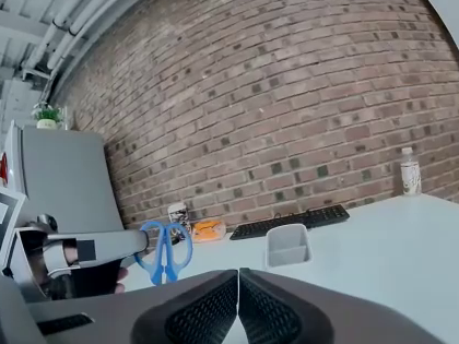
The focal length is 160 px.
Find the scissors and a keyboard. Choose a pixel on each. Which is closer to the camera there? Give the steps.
Scissors: pixel (171, 269), depth ≈ 17.6 cm
Keyboard: pixel (333, 214), depth ≈ 51.1 cm
Comparison: 17.6 < 51.1
Answer: scissors
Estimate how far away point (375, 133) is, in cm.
53.0
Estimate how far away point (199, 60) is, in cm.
67.6
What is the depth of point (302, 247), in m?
0.321
